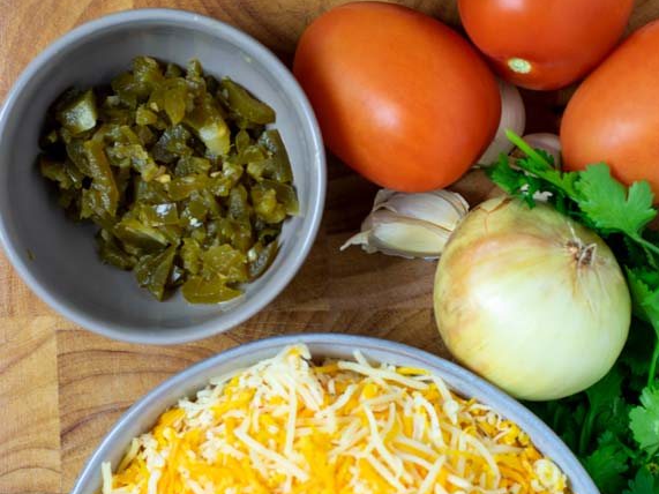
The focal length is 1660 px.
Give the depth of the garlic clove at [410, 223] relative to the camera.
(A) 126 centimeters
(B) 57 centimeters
B
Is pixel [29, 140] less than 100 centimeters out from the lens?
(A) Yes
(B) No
A
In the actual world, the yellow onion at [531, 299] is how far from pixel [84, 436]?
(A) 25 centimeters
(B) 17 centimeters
B
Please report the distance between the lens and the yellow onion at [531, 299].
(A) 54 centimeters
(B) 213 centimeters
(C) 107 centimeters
A
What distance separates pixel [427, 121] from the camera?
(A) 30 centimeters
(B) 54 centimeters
B
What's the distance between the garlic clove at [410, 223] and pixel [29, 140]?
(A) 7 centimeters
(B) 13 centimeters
B
